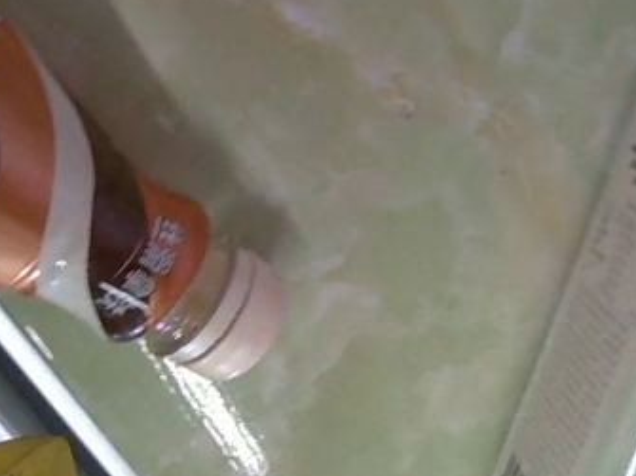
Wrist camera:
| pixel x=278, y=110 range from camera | 7.5 inches. |
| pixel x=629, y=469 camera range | 7.1 inches. |
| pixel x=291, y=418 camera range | 8.9 inches. |
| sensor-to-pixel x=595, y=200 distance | 8.3 inches. |
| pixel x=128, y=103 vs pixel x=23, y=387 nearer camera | Pixel x=128, y=103. |
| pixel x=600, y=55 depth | 7.6 inches. |
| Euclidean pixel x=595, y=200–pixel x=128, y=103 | 5.1 inches. |
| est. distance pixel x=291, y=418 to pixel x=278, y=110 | 3.7 inches. |
